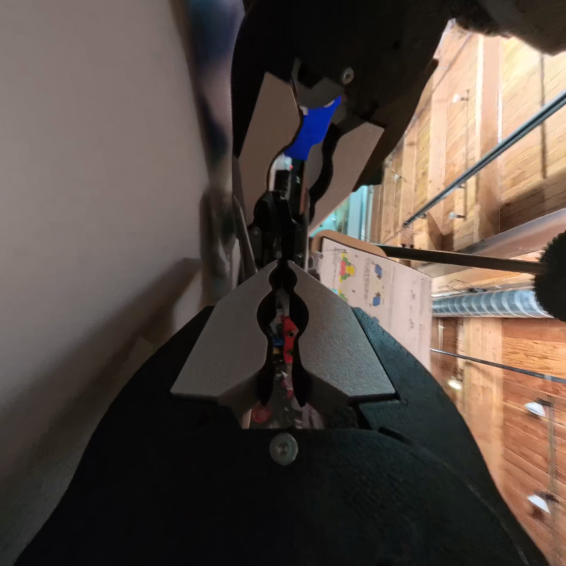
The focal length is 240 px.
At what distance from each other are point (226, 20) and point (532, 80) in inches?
190.98

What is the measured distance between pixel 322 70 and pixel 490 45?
5.769 meters

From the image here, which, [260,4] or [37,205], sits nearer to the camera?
[37,205]

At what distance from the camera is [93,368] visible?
0.230 feet

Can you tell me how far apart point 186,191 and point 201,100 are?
48 mm

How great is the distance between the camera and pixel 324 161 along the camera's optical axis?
155mm

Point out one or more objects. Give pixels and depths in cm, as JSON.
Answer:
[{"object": "model", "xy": [272, 220], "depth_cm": 17.0}]

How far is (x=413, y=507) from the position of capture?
0.042m

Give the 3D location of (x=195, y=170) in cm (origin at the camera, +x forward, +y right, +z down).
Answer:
(12.1, -4.4, -5.7)

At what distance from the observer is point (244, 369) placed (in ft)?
0.230

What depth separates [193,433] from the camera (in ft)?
0.171

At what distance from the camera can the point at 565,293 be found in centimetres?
94.8

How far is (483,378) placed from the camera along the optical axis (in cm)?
295.7

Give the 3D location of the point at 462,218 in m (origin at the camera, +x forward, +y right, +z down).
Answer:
(3.986, 3.021, -1.076)

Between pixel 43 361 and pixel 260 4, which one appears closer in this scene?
pixel 43 361

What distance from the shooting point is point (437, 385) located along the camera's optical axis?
0.066m

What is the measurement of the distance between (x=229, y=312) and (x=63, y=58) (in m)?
0.077

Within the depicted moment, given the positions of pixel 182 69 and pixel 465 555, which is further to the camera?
pixel 182 69
